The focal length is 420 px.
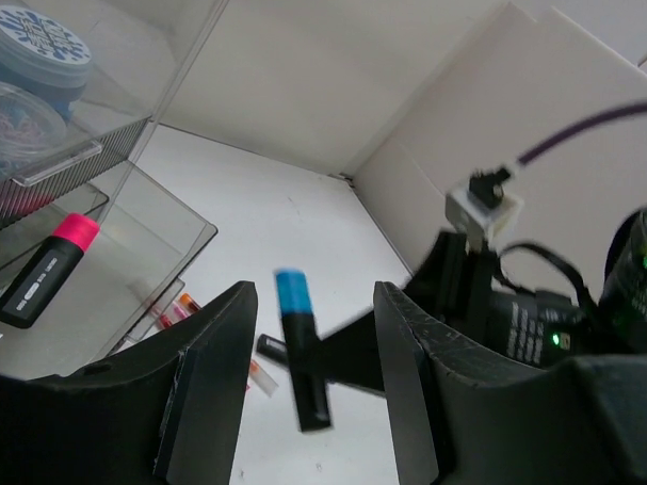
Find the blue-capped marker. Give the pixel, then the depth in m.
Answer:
(301,344), 0.249 m

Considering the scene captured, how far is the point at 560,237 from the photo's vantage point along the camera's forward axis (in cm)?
76.2

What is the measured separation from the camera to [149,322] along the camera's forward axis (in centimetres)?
40.2

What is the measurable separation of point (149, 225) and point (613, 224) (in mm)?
734

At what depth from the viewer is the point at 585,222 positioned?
0.734 meters

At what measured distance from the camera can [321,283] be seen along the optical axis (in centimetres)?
64.2

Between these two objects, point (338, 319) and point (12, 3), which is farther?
point (338, 319)

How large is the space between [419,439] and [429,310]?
0.537ft

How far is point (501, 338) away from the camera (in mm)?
221

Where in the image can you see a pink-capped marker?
[45, 272]

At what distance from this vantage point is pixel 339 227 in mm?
821

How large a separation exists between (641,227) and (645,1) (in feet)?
2.705

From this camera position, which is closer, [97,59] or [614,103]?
[97,59]

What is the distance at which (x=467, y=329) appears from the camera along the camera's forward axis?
8.51 inches

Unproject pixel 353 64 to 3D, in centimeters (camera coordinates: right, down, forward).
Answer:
(5.5, -33.0, 77.2)

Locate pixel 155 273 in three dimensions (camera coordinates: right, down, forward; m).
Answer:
(-0.179, 0.033, 0.446)

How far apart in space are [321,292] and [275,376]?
18.9 centimetres

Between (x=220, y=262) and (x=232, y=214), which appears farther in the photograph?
(x=232, y=214)

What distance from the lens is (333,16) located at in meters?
0.675
